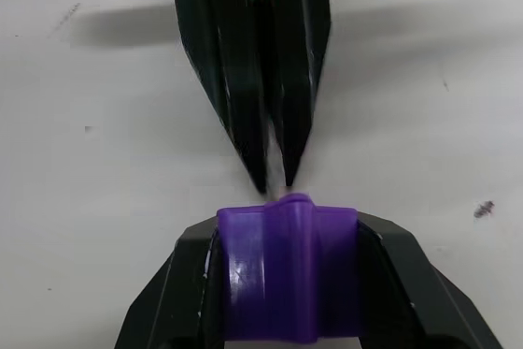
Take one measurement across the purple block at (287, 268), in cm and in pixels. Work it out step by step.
True size ≈ 2.8 cm
Edge pixels: (225, 270), (355, 267)
Size in the image = √((355 − 225)² + (270 − 267)²) = 130 px
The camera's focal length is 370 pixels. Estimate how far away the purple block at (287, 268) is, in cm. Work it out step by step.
Distance from the camera = focal length × true size ÷ size in the image = 370 × 2.8 ÷ 130 = 8.0 cm
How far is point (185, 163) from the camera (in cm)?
10.7
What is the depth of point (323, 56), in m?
0.091
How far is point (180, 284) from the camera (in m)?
0.066
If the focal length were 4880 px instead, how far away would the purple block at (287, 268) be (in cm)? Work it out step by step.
Distance from the camera = focal length × true size ÷ size in the image = 4880 × 2.8 ÷ 130 = 105.1 cm
